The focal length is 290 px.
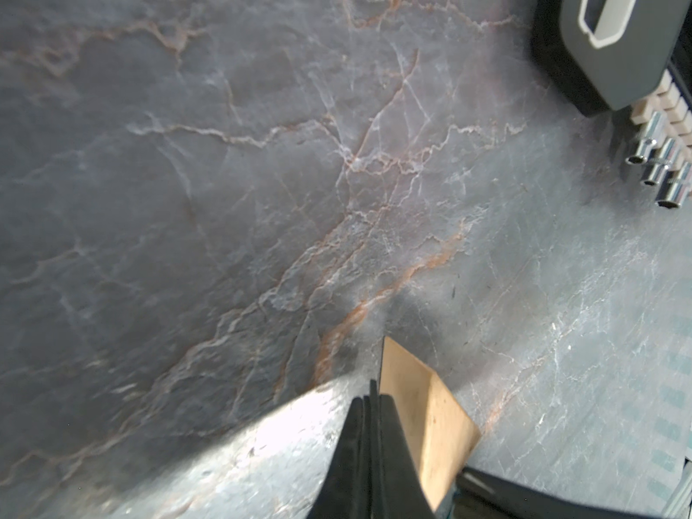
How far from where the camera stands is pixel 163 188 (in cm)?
7.7

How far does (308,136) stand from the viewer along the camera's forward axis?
0.294 ft

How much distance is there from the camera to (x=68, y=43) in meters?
0.065

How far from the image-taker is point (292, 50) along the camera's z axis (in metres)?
0.084

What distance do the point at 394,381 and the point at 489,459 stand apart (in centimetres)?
10.5

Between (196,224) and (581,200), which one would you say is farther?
(581,200)

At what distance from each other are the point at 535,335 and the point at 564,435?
0.322 ft

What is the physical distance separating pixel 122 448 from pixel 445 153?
136 mm

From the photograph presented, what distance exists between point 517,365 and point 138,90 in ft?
0.643

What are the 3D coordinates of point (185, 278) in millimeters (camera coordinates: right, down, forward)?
(-43, 5, 83)

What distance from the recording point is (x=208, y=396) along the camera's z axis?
90mm

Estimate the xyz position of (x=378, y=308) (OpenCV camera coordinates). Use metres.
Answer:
(0.013, 0.017, 0.112)

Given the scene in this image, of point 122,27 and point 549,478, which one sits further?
point 549,478

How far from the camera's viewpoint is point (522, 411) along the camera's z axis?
170mm

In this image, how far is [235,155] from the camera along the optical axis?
82mm

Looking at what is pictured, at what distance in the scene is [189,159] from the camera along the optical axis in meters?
0.078

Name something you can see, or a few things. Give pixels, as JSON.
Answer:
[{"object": "tan prism", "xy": [427, 413]}]

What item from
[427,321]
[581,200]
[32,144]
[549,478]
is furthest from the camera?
[549,478]
